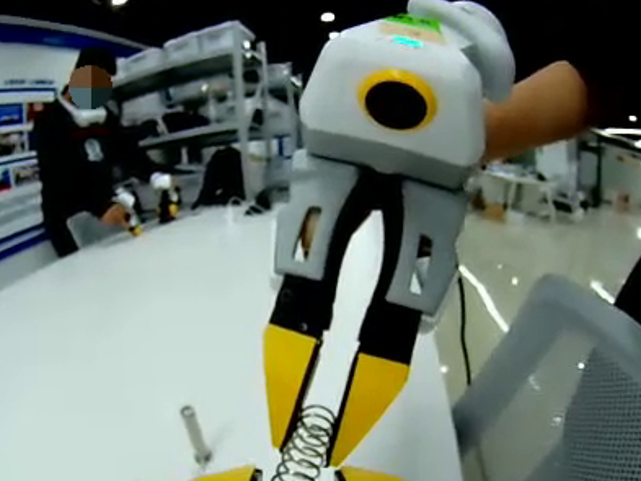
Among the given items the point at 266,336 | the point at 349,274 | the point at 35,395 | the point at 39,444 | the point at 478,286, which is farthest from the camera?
the point at 478,286

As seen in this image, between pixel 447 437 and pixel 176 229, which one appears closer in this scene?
pixel 447 437

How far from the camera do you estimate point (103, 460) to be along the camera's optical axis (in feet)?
0.732

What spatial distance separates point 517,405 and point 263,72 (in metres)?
2.830

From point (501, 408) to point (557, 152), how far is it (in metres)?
5.979

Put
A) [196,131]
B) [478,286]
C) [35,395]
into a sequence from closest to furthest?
[35,395]
[196,131]
[478,286]

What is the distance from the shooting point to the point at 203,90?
10.014 feet

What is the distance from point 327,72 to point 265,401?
311 millimetres

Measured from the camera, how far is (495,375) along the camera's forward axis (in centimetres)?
27.2

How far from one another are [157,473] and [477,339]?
6.414 feet

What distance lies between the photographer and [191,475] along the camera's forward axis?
22.2 cm

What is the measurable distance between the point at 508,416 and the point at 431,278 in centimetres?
21.2

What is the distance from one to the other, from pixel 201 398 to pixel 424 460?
0.775 ft

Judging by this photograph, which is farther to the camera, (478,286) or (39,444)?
(478,286)

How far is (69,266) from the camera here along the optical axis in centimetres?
90.2

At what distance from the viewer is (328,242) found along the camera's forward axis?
0.142 metres

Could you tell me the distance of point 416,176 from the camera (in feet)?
0.485

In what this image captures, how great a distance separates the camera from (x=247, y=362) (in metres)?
0.392

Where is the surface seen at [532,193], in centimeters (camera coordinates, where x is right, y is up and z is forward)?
(318.8, 85.5, 451.4)

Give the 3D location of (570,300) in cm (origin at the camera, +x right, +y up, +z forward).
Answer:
(20.1, -3.7, 22.1)

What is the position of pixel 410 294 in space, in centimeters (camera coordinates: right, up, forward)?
(3.5, -2.0, 13.2)

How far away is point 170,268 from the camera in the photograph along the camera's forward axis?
0.782m

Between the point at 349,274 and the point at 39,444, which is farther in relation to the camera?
the point at 349,274
